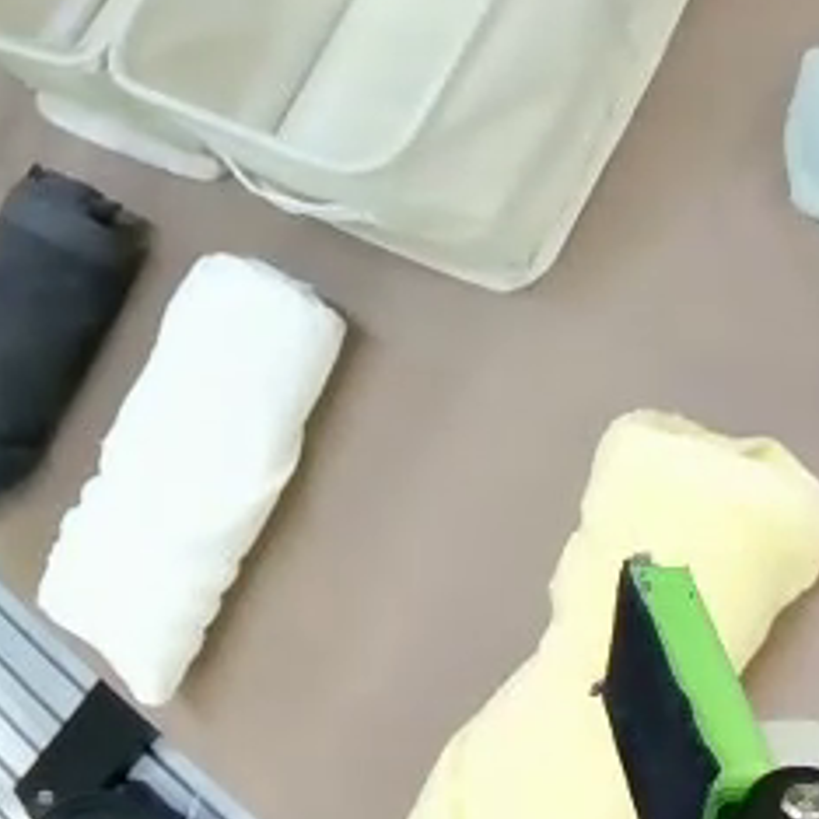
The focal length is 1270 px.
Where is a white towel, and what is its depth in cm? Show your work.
Location: (201, 442)
Edges: (101, 655), (284, 277)
Span in the image = sqrt((284 - 101)^2 + (655 - 277)^2) = 420 px
Real span ≈ 20.9 cm
Depth = focal length * real span / span in the image = 1270 * 20.9 / 420 = 63.2 cm
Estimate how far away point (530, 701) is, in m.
0.462
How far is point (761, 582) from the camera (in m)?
0.444
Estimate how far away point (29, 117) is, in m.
0.910
